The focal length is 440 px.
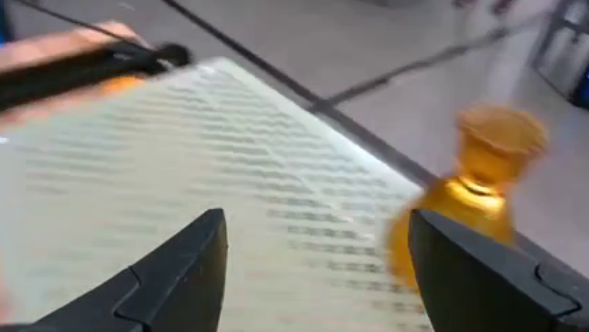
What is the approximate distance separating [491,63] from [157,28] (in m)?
1.972

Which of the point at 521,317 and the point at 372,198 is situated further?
the point at 372,198

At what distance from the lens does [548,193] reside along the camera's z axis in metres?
1.802

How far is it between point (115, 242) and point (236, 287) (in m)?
0.073

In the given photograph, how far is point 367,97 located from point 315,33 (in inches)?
27.81

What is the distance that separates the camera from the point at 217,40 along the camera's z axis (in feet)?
8.272

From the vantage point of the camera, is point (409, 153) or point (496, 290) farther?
point (409, 153)

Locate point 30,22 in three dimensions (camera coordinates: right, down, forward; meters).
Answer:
(-1.510, -0.818, 2.469)

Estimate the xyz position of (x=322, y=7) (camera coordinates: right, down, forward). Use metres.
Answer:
(0.187, -1.071, 2.983)

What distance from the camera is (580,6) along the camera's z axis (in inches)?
99.26

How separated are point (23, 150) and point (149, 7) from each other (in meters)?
2.783

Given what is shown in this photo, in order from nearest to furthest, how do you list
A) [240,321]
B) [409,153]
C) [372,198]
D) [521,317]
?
1. [521,317]
2. [240,321]
3. [372,198]
4. [409,153]

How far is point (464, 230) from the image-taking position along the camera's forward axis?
0.094m

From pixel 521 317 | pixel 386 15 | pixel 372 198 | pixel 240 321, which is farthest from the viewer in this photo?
pixel 386 15

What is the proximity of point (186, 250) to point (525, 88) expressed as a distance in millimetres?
2695

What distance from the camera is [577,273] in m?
1.509

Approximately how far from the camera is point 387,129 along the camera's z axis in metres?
2.023

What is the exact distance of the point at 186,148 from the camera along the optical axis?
30.4cm

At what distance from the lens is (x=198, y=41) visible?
8.174 ft

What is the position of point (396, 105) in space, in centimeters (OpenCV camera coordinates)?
(49.4, -29.4, 217.5)

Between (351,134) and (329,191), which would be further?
(351,134)

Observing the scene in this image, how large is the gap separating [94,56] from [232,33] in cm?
204.8

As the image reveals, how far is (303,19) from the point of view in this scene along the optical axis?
9.231 ft
